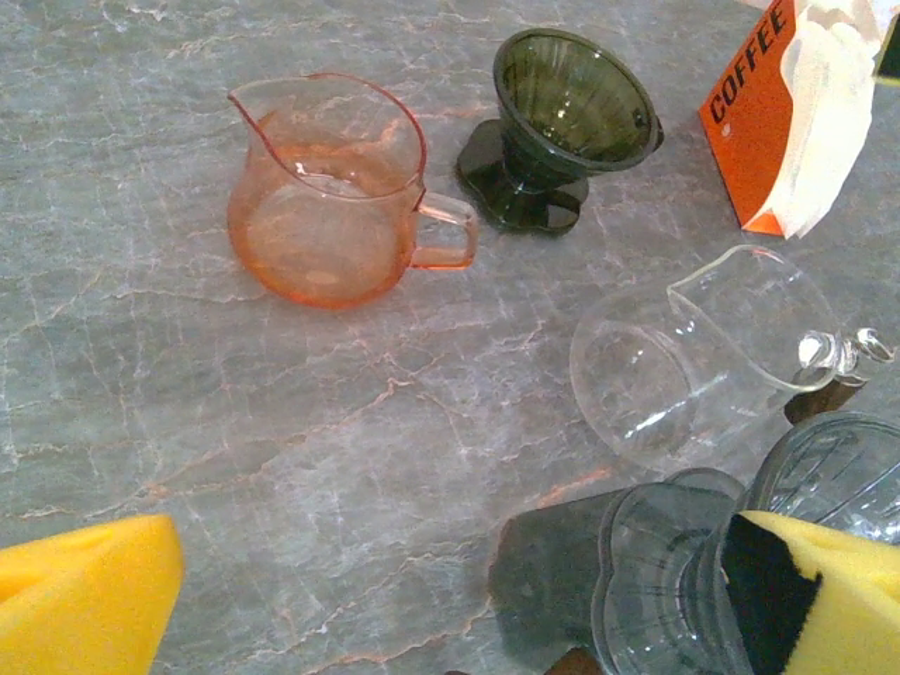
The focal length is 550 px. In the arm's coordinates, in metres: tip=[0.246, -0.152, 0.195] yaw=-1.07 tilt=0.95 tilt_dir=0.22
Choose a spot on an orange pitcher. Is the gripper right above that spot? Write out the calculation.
Orange pitcher: pixel (331, 197)
Going straight down, the gripper lands at: (311, 580)
Error right in the image ~ -0.016 m, after correcting for the viewing angle (in raw pixels, the point is right of the landing spot)
Error up in the image ~ 0.146 m
Image right, in the arm's axes = (cos(yaw), sin(yaw)) = (cos(-1.07), sin(-1.07)) = (0.480, -0.877)
Image up, in the arm's axes = (-sin(yaw), cos(yaw)) = (0.877, 0.480)
Move = error right * image right + error up * image up = -0.016 * (0.480, -0.877) + 0.146 * (0.877, 0.480) = (0.120, 0.084) m
Goal = tip + move = (0.246, -0.152) + (0.120, 0.084) = (0.366, -0.068) m
Length of the move = sqrt(0.120**2 + 0.084**2) = 0.146 m
Lined up (within 0.02 m)? 0.146 >= 0.02, so no
